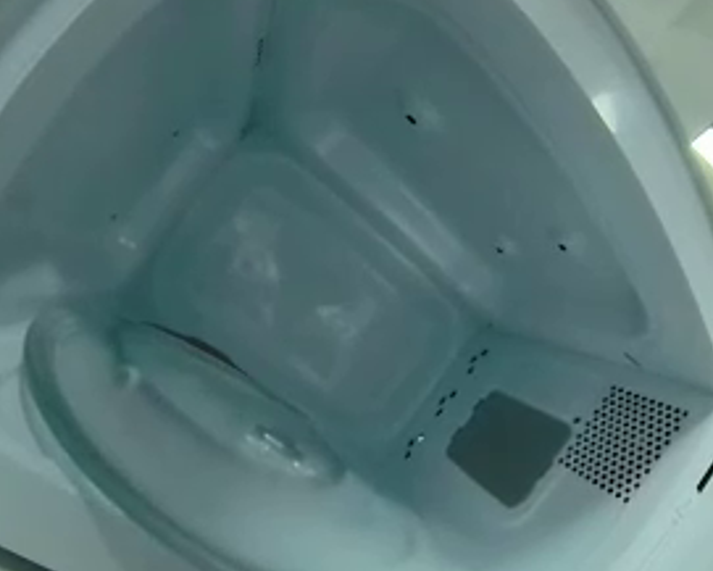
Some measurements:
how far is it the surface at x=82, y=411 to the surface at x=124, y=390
0.038 m
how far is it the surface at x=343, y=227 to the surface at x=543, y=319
0.184 m
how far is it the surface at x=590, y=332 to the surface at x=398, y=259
0.183 m
